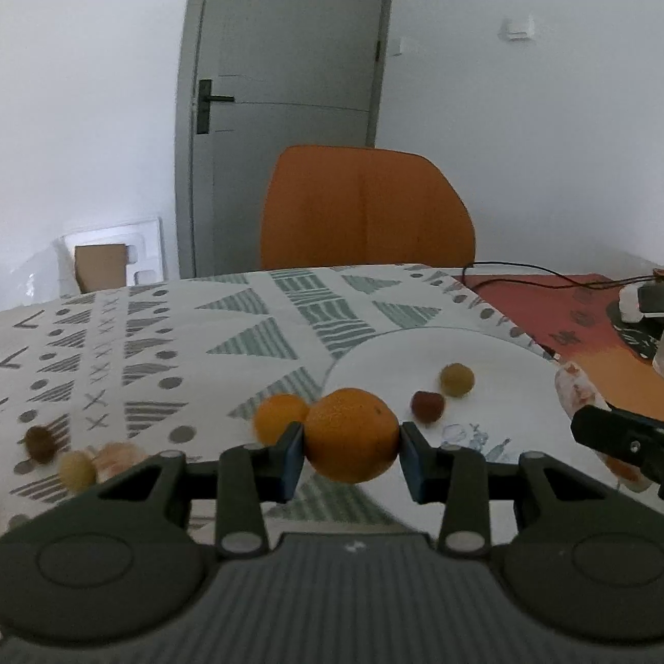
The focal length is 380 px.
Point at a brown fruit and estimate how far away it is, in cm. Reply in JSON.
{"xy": [427, 406], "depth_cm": 26.2}
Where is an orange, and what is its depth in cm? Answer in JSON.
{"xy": [350, 429], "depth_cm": 13.0}
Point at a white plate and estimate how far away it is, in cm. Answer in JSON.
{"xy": [512, 413], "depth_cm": 28.2}
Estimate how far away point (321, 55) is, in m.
1.316
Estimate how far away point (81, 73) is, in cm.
93.3
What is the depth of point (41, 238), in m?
1.193
